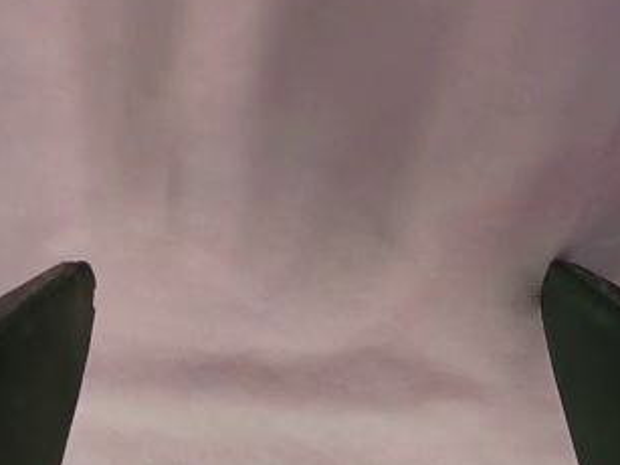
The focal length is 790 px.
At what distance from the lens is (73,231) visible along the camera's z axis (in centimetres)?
18.2

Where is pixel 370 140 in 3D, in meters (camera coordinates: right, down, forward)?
(0.011, -0.017, 0.146)

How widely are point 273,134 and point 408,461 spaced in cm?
8.6

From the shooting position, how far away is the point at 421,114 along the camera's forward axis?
0.140m

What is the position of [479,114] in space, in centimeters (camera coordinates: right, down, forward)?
(3.0, -2.1, 13.7)

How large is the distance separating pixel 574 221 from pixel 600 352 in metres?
0.031

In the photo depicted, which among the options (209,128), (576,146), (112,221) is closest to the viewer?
(576,146)

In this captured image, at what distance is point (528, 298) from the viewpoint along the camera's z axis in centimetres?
15.4

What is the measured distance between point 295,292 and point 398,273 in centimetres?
2.4

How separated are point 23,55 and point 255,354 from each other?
83 millimetres

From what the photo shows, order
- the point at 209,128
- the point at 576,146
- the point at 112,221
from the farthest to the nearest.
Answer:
the point at 112,221
the point at 209,128
the point at 576,146

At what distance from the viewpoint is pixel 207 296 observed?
0.590ft

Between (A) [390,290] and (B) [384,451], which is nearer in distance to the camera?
(A) [390,290]

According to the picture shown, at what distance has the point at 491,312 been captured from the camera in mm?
158

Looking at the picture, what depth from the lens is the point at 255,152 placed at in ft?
0.510

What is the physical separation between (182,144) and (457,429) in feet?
0.284

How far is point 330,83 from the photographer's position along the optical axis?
0.467 ft

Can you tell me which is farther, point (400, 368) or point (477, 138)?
point (400, 368)

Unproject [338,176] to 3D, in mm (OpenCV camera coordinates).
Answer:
(6, -11, 153)

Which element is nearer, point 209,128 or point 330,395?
point 209,128

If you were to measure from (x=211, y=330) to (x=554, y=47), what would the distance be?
0.101 metres

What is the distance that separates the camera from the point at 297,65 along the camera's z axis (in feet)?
0.468

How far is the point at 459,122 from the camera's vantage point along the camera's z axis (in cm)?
13.9
